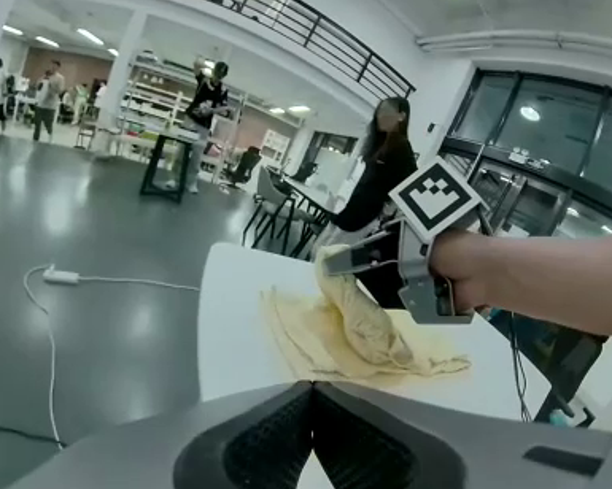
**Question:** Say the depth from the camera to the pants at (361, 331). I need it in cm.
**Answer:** That's 30.4 centimeters.

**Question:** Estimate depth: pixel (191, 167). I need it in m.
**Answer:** The depth is 3.054 meters.

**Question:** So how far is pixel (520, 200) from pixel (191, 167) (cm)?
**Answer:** I get 492.0 centimeters.

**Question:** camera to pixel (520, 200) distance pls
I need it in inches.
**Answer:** Its depth is about 119.3 inches.

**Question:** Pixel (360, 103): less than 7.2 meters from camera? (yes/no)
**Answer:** Yes

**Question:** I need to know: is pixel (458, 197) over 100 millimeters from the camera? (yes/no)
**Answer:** Yes

